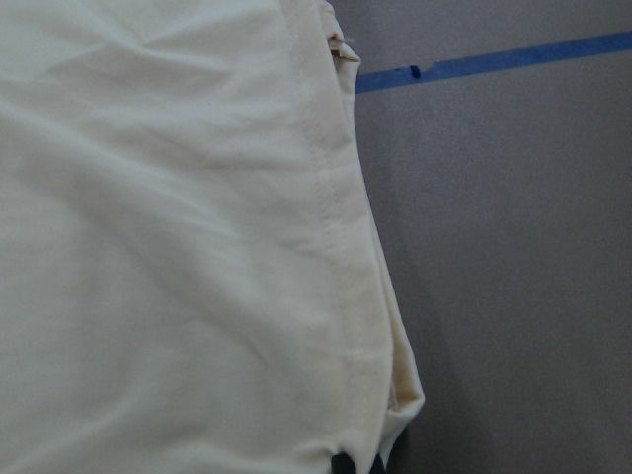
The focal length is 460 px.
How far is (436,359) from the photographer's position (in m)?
0.172

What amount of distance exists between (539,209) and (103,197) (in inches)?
7.39

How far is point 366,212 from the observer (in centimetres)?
18.8

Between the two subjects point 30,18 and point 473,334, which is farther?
point 30,18

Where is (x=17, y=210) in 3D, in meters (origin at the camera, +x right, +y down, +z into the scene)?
(-0.135, -0.011, 0.205)

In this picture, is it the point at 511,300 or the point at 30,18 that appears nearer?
the point at 511,300

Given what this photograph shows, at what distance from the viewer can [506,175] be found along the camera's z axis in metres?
0.195

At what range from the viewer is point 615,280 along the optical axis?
0.176 meters

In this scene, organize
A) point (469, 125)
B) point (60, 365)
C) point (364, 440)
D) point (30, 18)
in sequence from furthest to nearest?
1. point (30, 18)
2. point (469, 125)
3. point (60, 365)
4. point (364, 440)

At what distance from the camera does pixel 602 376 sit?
0.542ft

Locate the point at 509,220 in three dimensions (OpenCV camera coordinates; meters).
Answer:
(0.079, -0.006, 0.188)

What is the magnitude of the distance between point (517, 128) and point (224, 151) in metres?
0.131

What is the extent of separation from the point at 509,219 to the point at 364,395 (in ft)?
0.302

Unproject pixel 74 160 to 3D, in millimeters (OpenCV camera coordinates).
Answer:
(-113, -35, 213)

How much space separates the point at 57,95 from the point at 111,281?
0.108m

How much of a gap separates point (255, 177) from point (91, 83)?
0.343 ft

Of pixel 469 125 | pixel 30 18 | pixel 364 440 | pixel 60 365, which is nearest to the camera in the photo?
pixel 364 440

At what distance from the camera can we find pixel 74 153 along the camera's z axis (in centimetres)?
21.4

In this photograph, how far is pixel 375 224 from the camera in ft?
0.633

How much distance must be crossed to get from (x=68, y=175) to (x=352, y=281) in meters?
0.139

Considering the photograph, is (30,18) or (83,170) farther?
(30,18)

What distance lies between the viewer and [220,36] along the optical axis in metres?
0.232

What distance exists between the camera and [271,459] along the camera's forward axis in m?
0.162
